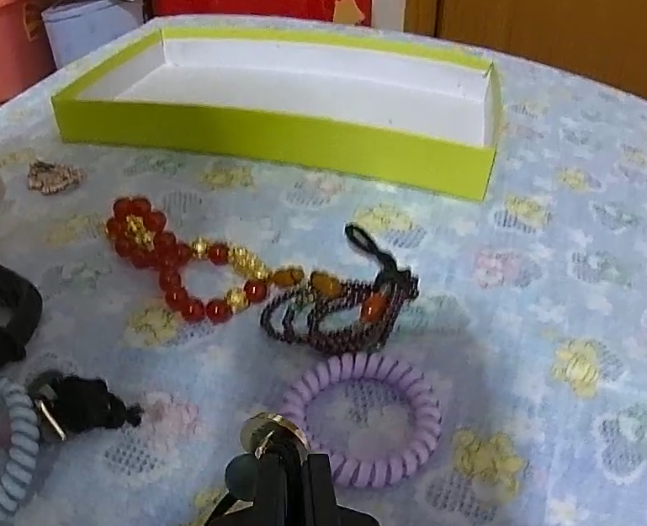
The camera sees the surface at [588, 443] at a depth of 163 millimeters.
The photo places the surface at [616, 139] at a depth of 355 millimeters.
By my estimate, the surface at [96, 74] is 341 millimeters from the camera.
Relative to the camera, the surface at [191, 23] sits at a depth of 528 millimeters.
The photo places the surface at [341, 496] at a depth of 149 millimeters.
